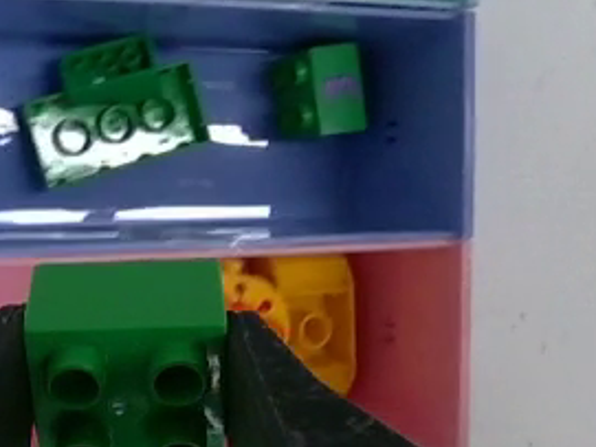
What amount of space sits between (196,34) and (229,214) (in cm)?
7.3

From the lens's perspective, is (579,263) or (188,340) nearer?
(188,340)

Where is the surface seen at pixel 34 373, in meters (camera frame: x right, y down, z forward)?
(-0.041, 0.023, 0.128)

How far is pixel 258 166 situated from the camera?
337 mm

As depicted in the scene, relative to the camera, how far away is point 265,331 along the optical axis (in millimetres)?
130

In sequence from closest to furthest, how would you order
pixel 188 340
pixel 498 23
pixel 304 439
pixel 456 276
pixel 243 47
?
pixel 304 439
pixel 188 340
pixel 456 276
pixel 243 47
pixel 498 23

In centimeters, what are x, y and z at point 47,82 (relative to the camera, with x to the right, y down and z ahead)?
(-8.9, -5.0, 29.8)

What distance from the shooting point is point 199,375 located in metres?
0.13

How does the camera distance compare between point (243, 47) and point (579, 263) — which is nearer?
point (243, 47)

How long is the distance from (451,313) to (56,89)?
15.7 cm

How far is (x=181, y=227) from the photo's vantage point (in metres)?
0.32

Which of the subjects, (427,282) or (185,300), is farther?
(427,282)

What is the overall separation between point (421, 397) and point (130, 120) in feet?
0.46

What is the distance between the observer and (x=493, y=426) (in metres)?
0.40

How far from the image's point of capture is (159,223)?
1.051 ft

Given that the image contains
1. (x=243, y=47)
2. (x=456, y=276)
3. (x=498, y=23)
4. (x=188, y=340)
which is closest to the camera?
(x=188, y=340)

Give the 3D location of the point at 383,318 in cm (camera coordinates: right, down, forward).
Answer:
(3.1, 3.6, 33.1)

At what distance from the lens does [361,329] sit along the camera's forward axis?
344 mm

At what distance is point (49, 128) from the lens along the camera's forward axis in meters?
0.29

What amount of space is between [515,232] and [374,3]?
157 millimetres

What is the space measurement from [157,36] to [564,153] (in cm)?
20.4

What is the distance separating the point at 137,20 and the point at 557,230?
0.23 metres

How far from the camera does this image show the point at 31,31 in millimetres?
276
